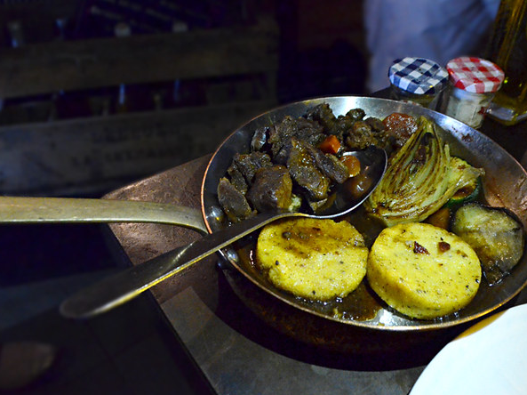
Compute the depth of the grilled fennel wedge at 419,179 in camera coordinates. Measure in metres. 0.419 m.
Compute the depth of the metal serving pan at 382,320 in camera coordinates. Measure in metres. 0.351 m.
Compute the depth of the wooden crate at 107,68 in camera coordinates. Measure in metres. 0.843 m.
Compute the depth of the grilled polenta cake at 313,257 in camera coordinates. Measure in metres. 0.369 m.
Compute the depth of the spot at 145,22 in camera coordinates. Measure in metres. 0.860 m.
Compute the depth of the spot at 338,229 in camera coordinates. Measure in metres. 0.397 m.
